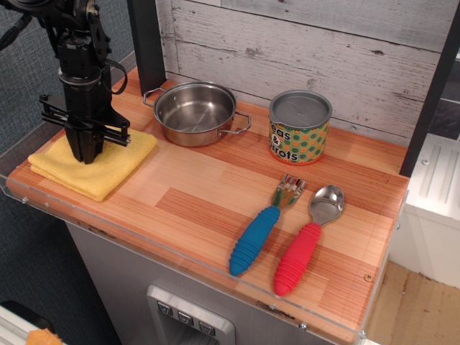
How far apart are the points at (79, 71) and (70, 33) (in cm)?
3.7
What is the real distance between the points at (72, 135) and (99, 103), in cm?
4.7
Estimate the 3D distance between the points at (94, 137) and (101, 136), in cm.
1.0
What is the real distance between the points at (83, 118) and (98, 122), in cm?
1.5
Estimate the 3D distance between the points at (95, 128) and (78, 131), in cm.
2.2
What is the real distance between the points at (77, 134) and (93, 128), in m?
0.025
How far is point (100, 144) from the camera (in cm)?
50.1
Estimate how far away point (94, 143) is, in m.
0.470
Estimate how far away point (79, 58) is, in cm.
40.9
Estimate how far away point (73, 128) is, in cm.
46.7
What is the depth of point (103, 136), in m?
0.471
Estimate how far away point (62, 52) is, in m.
0.406
